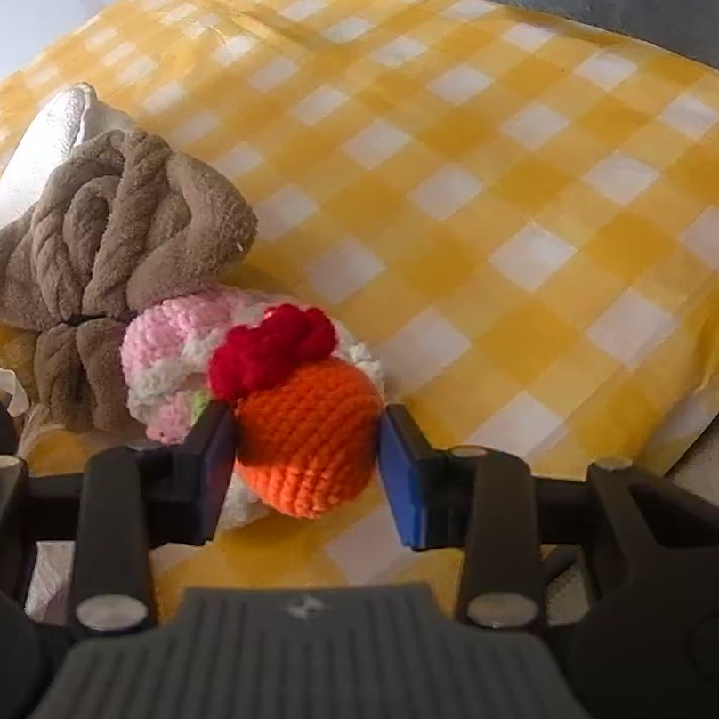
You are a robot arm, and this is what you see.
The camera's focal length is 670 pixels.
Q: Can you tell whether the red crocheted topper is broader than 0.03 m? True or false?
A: False
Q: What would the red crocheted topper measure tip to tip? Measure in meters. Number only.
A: 0.030
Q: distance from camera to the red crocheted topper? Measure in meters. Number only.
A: 0.140
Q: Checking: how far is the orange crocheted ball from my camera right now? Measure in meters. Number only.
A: 0.130
